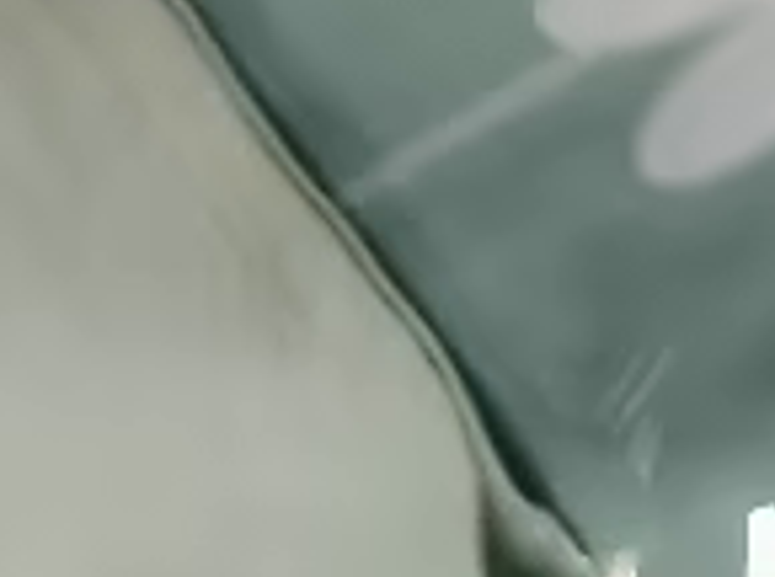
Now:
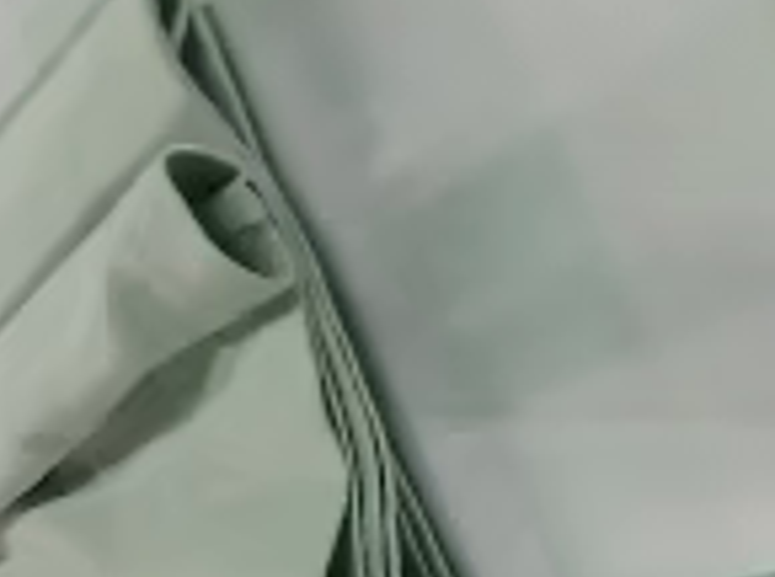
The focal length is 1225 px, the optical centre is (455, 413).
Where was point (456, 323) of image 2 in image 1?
out of view
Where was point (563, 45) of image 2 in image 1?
out of view
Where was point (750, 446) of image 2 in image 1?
out of view
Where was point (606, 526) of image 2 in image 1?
out of view
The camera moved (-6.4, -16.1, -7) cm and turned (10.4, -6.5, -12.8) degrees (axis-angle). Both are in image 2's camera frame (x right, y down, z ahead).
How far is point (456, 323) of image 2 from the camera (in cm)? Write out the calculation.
Same point in image 1: out of view, so can't triangulate
Depth by eye ≈ 23.7 cm
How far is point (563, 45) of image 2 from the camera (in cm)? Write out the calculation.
Same point in image 1: out of view, so can't triangulate
Depth by eye ≈ 20.2 cm
